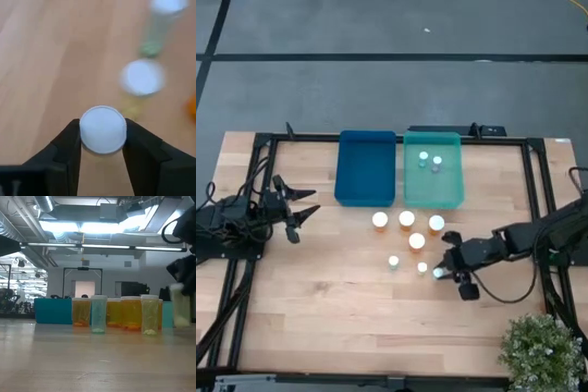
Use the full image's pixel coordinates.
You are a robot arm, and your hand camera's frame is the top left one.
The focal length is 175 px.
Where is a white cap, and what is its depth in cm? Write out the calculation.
Location: (102, 129)
Edge pixels: (103, 105), (103, 155)
Apparent size = 155 - 105 = 50 px
Real size ≈ 2.5 cm
Depth = focal length * real size / apparent size = 175 * 2.5 / 50 = 8.8 cm
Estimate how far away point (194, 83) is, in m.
0.175
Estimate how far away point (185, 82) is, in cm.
17.6
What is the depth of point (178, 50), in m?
0.193
